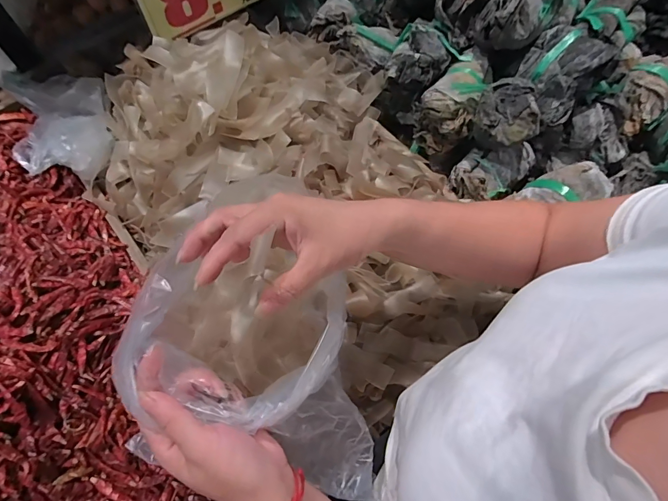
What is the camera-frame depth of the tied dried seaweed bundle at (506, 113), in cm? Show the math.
Edges: (510, 78), (509, 147)
True size across the view ≈ 8.7 cm
Apparent size = √((510 − 509)² + (147 − 78)²) = 69 px
Focal length ≈ 390 px
Depth = focal length × true size / apparent size = 390 × 8.7 / 69 = 49.2 cm
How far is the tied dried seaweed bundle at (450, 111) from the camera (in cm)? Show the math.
Edges: (471, 50), (430, 160)
True size across the view ≈ 16.7 cm
Apparent size = √((471 − 430)² + (160 − 50)²) = 117 px
Depth = focal length × true size / apparent size = 390 × 16.7 / 117 = 55.7 cm
